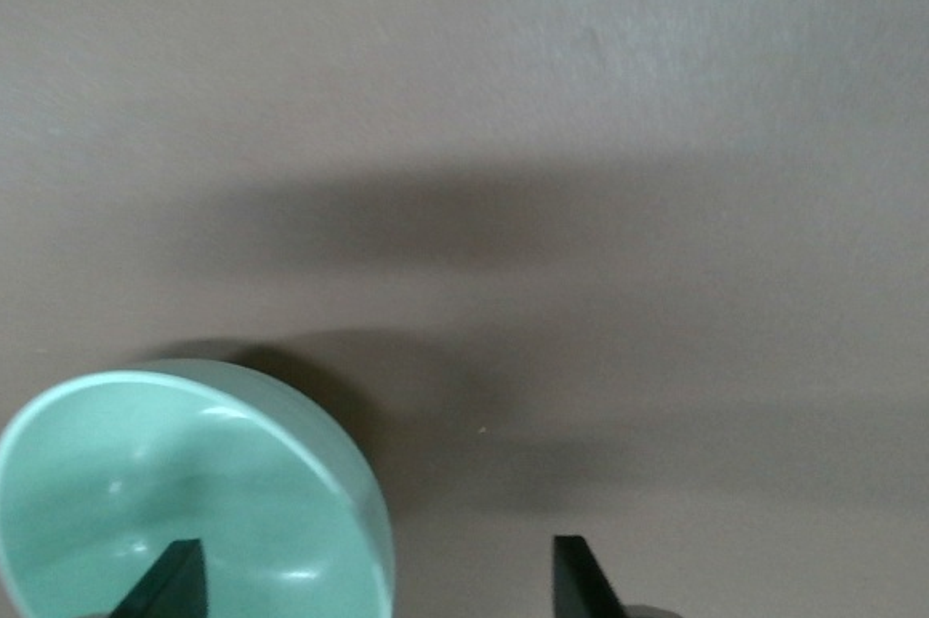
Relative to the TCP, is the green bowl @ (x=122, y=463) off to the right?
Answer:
no
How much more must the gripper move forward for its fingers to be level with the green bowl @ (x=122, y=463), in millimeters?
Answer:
69
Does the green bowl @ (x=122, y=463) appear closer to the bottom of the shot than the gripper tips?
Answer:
no
